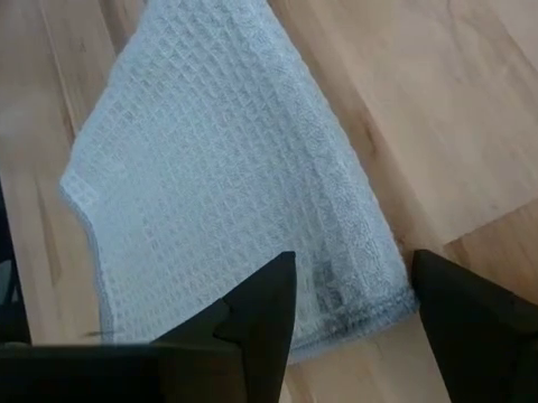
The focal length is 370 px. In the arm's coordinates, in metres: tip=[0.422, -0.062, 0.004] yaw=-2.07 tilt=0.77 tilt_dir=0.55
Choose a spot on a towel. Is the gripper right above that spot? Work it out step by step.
Towel: pixel (213, 180)
Where the gripper would land: (358, 265)
Gap right in the picture ≈ -0.074 m
Gap up in the picture ≈ 0.028 m
Picture right, in the arm's axes = (cos(yaw), sin(yaw)) = (cos(-2.07), sin(-2.07)) = (-0.479, -0.878)
Picture up, in the arm's axes = (-sin(yaw), cos(yaw)) = (0.878, -0.479)
Move = gap right · picture right + gap up · picture up = -0.074 · (-0.479, -0.878) + 0.028 · (0.878, -0.479) = (0.060, 0.052) m
Target = tip + move = (0.422, -0.062) + (0.060, 0.052) = (0.482, -0.010) m
Distance to move = √(0.060² + 0.052²) = 0.079 m
Lined up (within 0.02 m)? 0.079 ≥ 0.02, so no
